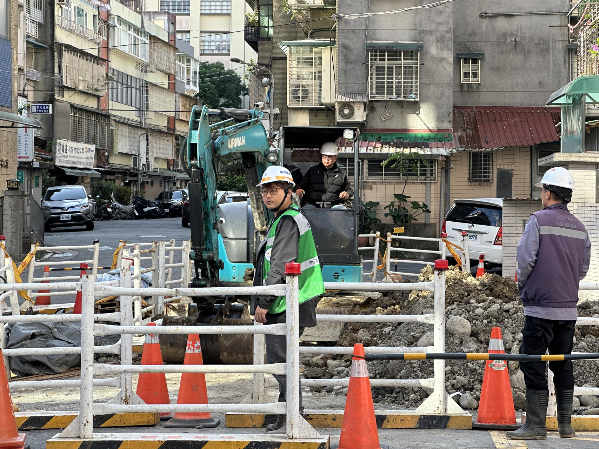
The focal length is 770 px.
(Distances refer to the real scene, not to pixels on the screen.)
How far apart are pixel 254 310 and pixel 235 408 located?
0.81 metres

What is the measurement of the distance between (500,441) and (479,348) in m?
2.05

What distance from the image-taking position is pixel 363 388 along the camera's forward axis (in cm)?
523

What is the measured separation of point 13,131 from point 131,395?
2090 centimetres

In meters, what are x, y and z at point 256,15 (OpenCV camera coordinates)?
(-2.11, -10.22, 37.75)

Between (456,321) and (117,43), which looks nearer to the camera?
(456,321)

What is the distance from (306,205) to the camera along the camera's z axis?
11687 mm

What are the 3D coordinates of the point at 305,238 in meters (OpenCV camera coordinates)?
(0.04, 0.10, 5.73)

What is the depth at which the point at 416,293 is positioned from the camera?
12.2 meters

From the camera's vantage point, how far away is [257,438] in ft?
17.3

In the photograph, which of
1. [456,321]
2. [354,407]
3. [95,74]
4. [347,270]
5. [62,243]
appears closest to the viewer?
[354,407]

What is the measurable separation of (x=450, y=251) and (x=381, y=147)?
1231cm

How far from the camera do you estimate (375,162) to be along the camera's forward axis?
2808 centimetres

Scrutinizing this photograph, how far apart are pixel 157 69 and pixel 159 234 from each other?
34882 mm

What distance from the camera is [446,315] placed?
8786 millimetres

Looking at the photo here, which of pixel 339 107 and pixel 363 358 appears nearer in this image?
pixel 363 358

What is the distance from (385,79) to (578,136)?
16.0 metres

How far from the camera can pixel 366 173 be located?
27.9 metres

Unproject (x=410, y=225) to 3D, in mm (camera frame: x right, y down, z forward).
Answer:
(3872, 18, 26847)

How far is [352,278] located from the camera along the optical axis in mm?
11671

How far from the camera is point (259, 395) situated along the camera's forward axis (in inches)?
245

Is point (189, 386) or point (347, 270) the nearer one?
point (189, 386)

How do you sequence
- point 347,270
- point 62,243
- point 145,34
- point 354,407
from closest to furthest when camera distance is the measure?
1. point 354,407
2. point 347,270
3. point 62,243
4. point 145,34
